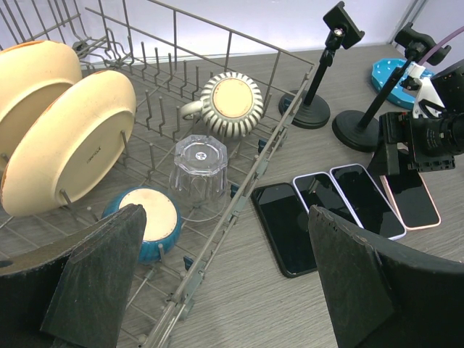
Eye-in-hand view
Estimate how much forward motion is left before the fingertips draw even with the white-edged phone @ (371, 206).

17.9 centimetres

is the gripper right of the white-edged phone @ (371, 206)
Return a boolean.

false

